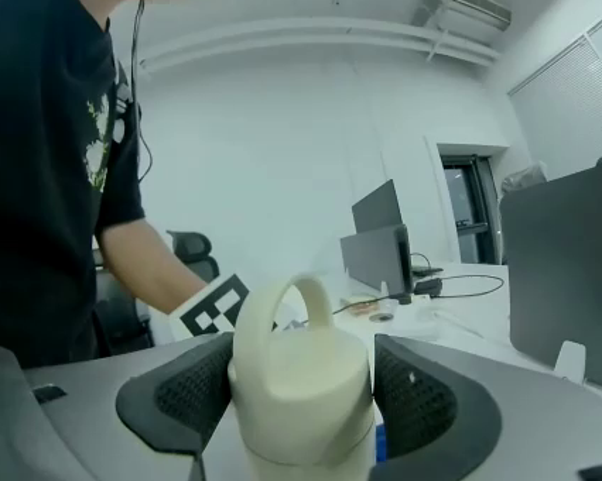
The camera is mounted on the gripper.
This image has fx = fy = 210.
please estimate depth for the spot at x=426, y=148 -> Approx. 1.78 m
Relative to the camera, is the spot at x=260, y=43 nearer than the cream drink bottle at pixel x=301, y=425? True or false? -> False
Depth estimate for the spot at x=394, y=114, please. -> Approx. 1.81 m
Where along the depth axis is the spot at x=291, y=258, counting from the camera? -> Approx. 1.66 m
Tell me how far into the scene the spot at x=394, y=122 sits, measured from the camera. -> Approx. 1.80 m
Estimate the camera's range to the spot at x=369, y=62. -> Approx. 1.87 m
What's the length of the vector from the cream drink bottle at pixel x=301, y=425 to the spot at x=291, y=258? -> Approx. 1.60 m
